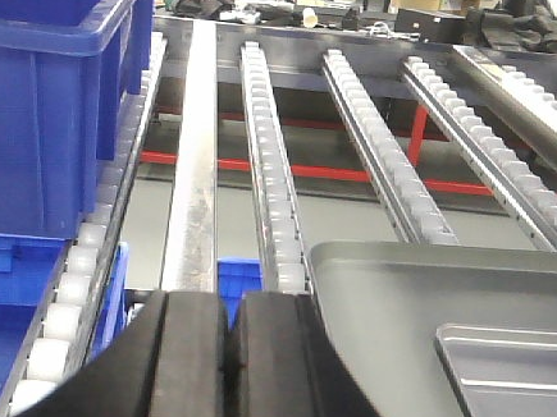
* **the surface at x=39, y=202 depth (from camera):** 45.5 centimetres
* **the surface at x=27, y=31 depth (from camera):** 38.6 centimetres
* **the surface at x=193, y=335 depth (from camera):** 10.1 centimetres
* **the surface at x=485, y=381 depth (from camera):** 43.2 centimetres
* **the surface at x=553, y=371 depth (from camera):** 45.1 centimetres
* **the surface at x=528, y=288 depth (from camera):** 51.4 centimetres
